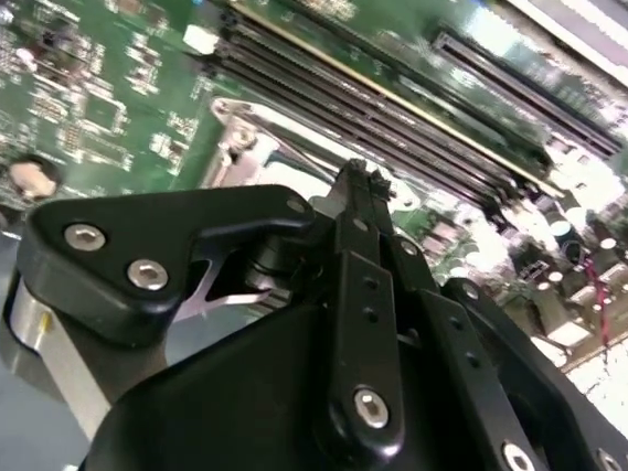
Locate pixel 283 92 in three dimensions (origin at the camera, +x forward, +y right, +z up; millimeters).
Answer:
(172, -12, 57)

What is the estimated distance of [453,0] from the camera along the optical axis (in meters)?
0.149

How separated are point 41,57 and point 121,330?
5.61 inches

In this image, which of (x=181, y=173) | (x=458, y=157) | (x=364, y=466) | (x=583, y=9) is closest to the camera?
(x=364, y=466)

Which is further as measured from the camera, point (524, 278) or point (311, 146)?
point (524, 278)

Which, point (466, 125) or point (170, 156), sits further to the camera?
point (170, 156)

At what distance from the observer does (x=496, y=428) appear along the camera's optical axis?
68mm

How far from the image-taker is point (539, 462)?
0.219ft

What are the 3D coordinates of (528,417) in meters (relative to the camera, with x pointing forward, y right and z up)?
(0.091, 0.045, -0.038)

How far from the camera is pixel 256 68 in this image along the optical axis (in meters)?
0.168

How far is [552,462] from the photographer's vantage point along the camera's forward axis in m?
0.082

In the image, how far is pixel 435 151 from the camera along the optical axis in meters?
0.185

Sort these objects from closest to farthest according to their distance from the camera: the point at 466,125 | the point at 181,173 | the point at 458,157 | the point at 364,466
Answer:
the point at 364,466
the point at 466,125
the point at 458,157
the point at 181,173

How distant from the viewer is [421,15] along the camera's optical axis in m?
0.153

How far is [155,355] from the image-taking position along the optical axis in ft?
0.242

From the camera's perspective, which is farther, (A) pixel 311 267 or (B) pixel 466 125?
(B) pixel 466 125

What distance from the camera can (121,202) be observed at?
0.277 ft

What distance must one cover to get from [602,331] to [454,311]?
0.546 feet

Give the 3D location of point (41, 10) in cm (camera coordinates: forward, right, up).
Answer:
(16.2, -10.2, 8.4)

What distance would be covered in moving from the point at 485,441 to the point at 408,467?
0.012 meters

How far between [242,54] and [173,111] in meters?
0.042

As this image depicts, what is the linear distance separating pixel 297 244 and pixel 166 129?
114 mm

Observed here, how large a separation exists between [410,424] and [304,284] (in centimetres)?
4.5
